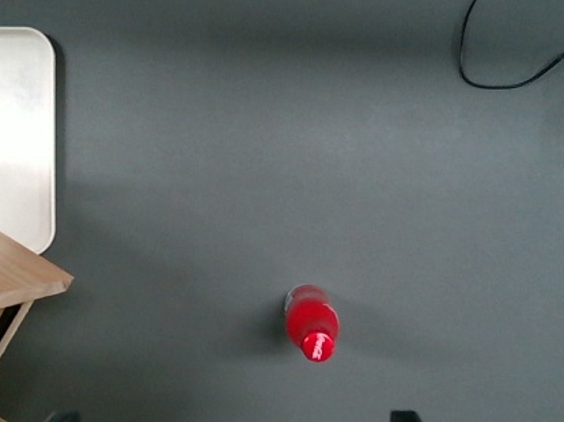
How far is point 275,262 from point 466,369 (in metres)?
0.265

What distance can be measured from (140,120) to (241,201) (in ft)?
0.498

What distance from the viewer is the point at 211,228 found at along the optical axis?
619 millimetres

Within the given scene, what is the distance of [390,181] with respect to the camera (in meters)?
0.623

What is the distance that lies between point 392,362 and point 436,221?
0.177 metres

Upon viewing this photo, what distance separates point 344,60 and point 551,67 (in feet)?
0.787

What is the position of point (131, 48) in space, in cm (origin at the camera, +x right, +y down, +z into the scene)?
(-17.6, -19.0, 61.5)

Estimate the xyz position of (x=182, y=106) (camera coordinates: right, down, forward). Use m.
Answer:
(-0.116, -0.122, 0.617)

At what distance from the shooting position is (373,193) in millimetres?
623

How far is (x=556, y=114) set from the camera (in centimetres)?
62.6

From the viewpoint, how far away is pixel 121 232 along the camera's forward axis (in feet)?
2.025

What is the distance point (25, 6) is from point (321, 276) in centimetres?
47.0

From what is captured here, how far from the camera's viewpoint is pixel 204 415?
62.2 centimetres

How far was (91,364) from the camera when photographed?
2.028ft

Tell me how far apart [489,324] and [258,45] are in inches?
16.91

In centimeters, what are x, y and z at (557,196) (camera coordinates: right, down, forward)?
(32.4, -1.7, 62.7)

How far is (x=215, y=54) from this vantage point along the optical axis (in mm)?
617

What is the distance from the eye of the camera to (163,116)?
617 millimetres
